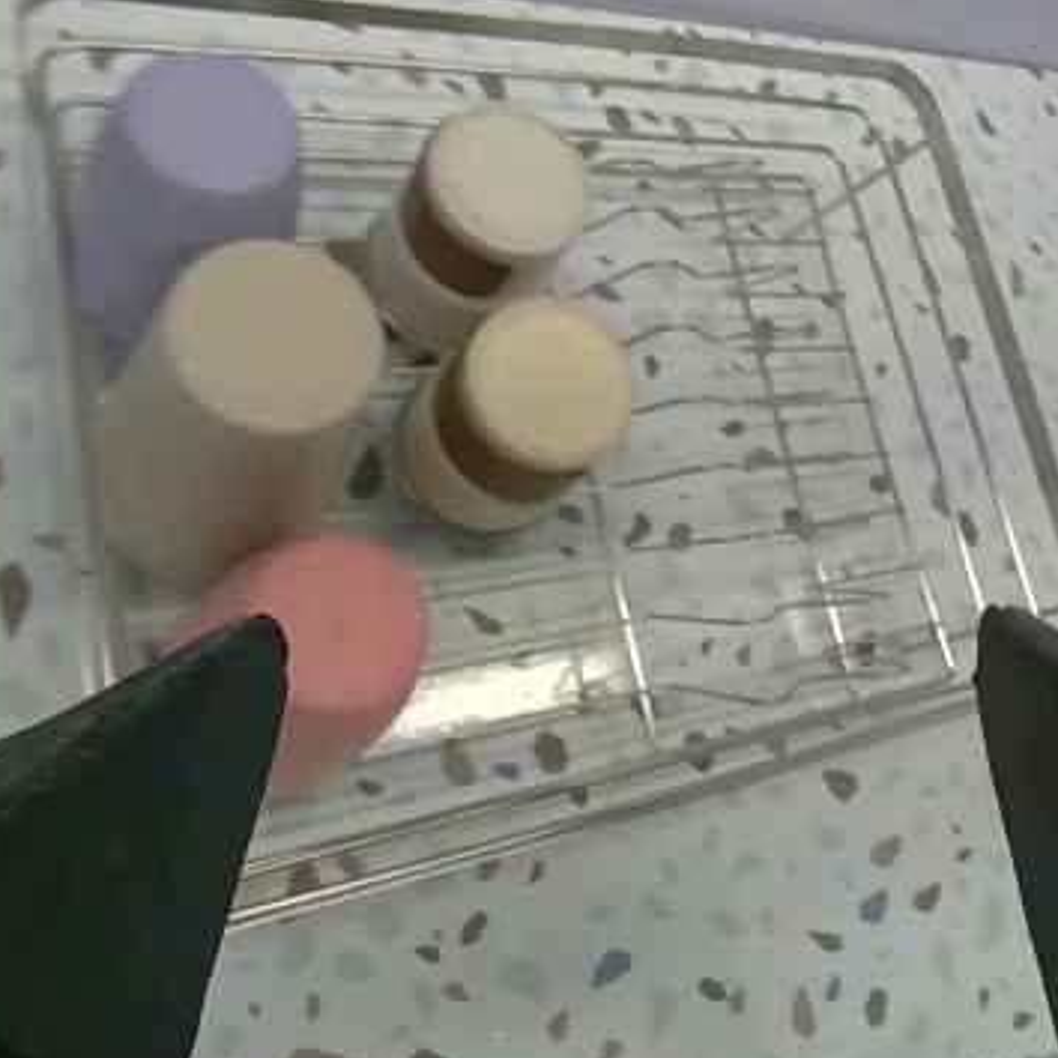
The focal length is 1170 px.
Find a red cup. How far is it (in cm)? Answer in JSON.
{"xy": [318, 638], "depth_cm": 32.5}
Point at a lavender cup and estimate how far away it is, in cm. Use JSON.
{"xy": [186, 156], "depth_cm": 35.3}
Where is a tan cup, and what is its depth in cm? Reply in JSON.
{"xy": [246, 384], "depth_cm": 31.8}
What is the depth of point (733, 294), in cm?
62.1
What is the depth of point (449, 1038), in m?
0.43
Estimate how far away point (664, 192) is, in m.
0.62
